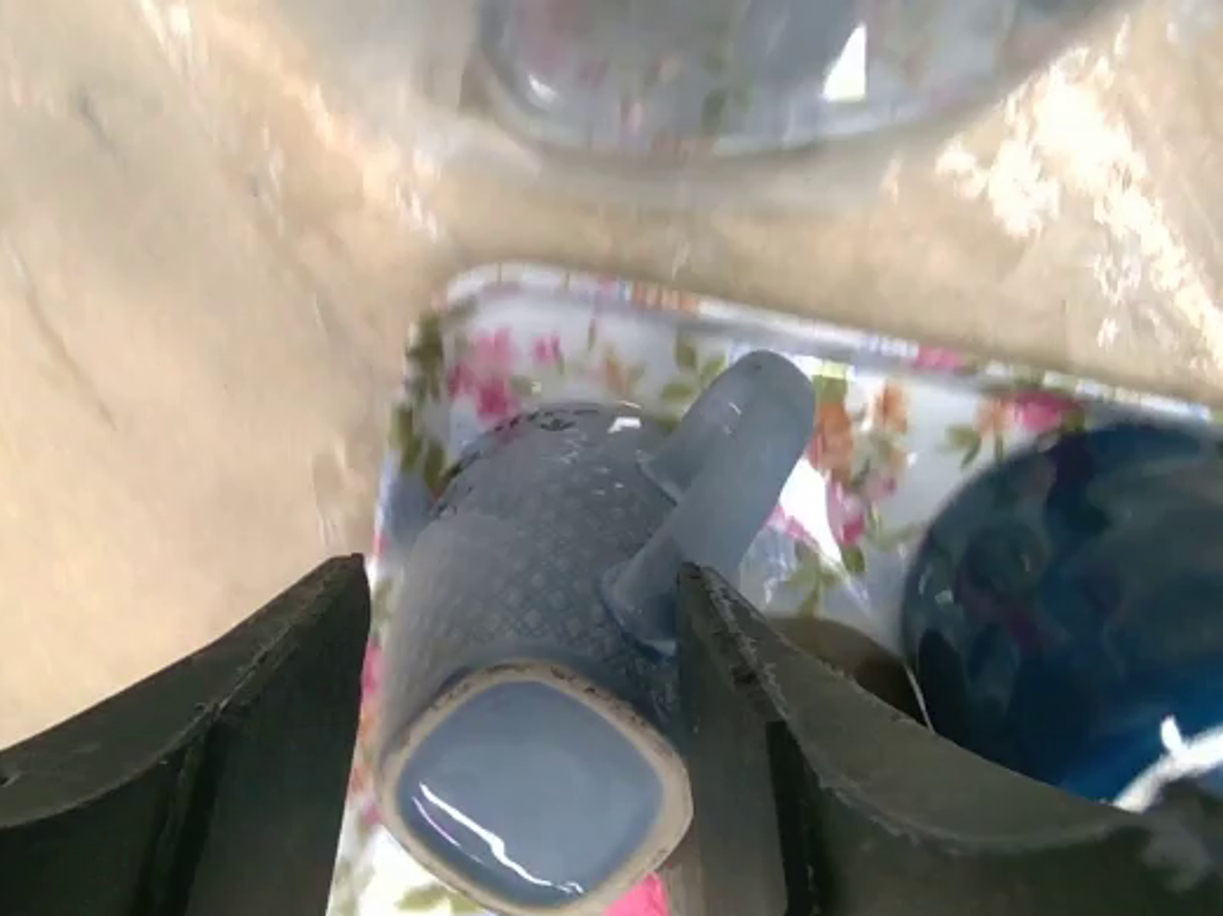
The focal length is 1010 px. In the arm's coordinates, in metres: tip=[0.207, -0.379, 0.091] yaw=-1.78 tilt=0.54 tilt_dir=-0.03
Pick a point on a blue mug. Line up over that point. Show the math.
Blue mug: pixel (1163, 633)
Spot straight below the gripper: (521, 585)
Gap right in the picture ≈ 0.096 m
Gap up in the picture ≈ -0.007 m
Picture right, in the arm's axes = (cos(yaw), sin(yaw)) = (cos(-1.78), sin(-1.78)) = (-0.208, -0.978)
Picture up, in the arm's axes = (-sin(yaw), cos(yaw)) = (0.978, -0.208)
Move = gap right × picture right + gap up × picture up = 0.096 × (-0.208, -0.978) + (-0.007) × (0.978, -0.208) = (-0.027, -0.092) m
Goal = tip + move = (0.207, -0.379) + (-0.027, -0.092) = (0.180, -0.471) m
Distance to move = √((-0.027)² + (-0.092)²) = 0.096 m
Lined up to begin with (within 0.02 m)? 0.096 ≥ 0.02, so no
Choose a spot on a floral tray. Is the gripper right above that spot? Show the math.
Floral tray: pixel (535, 336)
Spot straight below the gripper: (521, 585)
Gap right in the picture ≈ -0.008 m
Gap up in the picture ≈ 0.021 m
Picture right, in the arm's axes = (cos(yaw), sin(yaw)) = (cos(-1.78), sin(-1.78)) = (-0.208, -0.978)
Picture up, in the arm's axes = (-sin(yaw), cos(yaw)) = (0.978, -0.208)
Move = gap right × picture right + gap up × picture up = -0.008 × (-0.208, -0.978) + 0.021 × (0.978, -0.208) = (0.022, 0.003) m
Goal = tip + move = (0.207, -0.379) + (0.022, 0.003) = (0.229, -0.376) m
Distance to move = √(0.022² + 0.003²) = 0.022 m
Lined up (within 0.02 m)? 0.022 ≥ 0.02, so no
